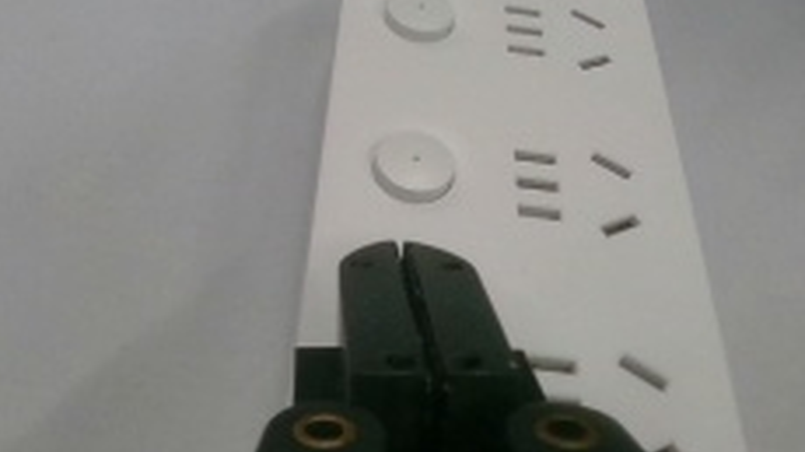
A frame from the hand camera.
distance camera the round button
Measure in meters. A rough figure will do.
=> As far as I can tell, the round button is 0.13 meters from the camera.
